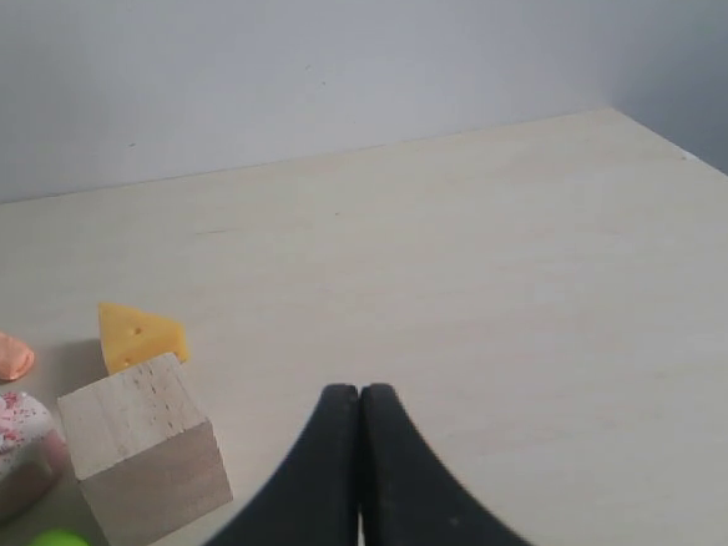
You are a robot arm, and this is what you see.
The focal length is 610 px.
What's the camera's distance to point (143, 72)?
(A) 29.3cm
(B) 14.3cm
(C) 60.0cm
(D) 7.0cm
(C)
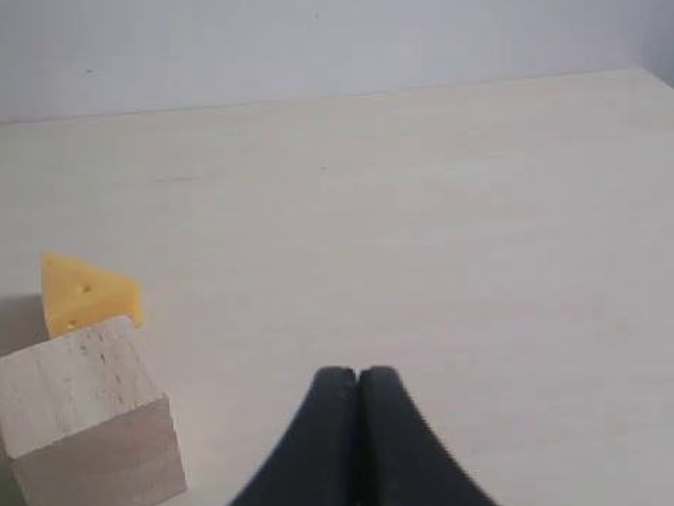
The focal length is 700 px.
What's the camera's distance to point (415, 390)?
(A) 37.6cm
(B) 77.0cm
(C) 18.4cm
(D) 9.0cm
(A)
